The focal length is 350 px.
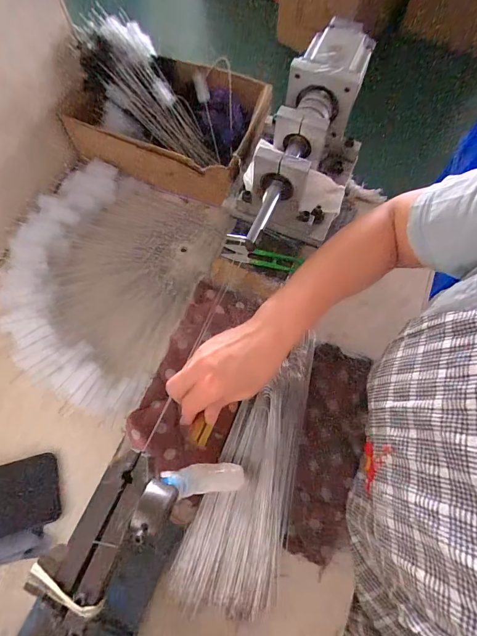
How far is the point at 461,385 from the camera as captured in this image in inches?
9.07

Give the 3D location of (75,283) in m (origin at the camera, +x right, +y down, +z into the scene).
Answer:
(-0.223, -0.048, 0.475)

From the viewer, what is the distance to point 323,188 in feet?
1.489

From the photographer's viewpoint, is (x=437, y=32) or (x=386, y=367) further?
(x=437, y=32)

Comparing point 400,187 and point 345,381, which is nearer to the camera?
point 345,381

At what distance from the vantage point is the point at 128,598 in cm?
34.4

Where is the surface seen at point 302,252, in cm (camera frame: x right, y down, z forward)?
(8.9, -9.1, 48.2)

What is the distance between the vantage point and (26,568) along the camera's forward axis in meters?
0.375

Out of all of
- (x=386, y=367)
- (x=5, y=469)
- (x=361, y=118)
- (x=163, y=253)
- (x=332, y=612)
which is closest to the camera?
(x=386, y=367)

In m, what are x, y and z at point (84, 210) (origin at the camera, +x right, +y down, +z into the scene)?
(-0.230, -0.161, 0.520)

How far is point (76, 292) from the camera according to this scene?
0.471 metres

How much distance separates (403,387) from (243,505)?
0.222 m

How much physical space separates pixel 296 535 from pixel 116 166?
58.4cm

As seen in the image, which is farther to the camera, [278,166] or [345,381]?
[345,381]

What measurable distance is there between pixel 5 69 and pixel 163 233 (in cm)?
27.7

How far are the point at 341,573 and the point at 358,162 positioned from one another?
52.5cm

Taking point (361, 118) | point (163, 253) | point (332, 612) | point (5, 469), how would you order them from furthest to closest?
1. point (163, 253)
2. point (361, 118)
3. point (5, 469)
4. point (332, 612)

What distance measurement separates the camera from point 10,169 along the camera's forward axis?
494mm

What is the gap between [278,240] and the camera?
48.3 centimetres

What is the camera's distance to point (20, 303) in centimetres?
44.4

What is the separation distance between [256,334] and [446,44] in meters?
0.398

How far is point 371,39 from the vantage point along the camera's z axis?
43.4 cm

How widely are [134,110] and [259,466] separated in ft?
1.779
